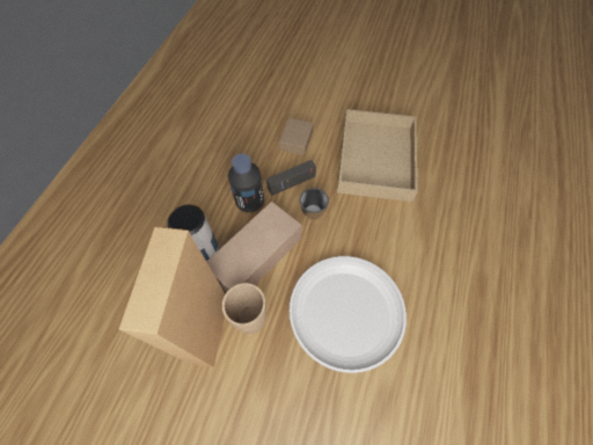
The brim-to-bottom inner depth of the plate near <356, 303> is 0.017 metres.
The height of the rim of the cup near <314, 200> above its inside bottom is 0.041 metres.
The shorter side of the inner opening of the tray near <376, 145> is 0.134 metres.
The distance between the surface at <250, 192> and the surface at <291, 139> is 0.170 metres.
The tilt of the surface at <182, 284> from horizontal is 90 deg.
